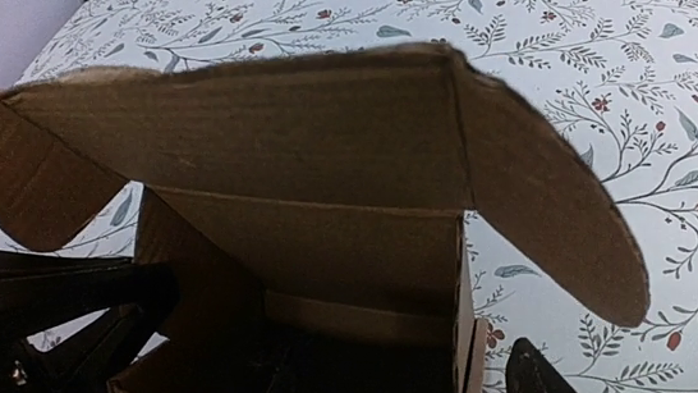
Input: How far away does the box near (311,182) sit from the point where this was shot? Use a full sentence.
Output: The scene depth at the box is 9.1 centimetres.
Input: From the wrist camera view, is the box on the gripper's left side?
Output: Yes
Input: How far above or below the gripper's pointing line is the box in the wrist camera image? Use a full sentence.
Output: In the gripper frame, the vertical correction needed to align with the box is 4.0 centimetres up.
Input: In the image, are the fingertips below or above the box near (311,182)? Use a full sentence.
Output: In the image, the fingertips are below the box near (311,182).
